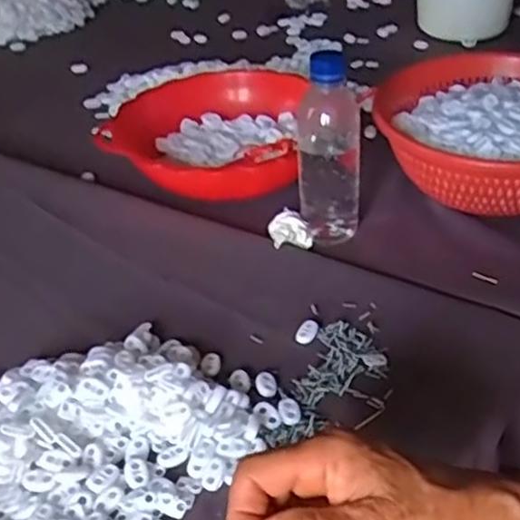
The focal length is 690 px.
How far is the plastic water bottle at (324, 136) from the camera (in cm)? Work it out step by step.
Endpoints: (328, 50), (328, 245)
True size ≈ 18.5 cm
Apparent size = 245 - 50 = 195 px
Distance from the camera = focal length * true size / apparent size = 690 * 18.5 / 195 = 65.5 cm
